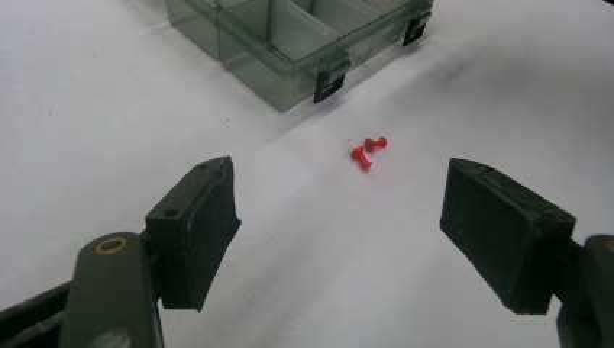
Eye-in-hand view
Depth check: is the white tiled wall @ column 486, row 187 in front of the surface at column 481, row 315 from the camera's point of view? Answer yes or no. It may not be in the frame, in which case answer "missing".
missing

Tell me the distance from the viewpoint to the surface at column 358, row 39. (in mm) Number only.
212

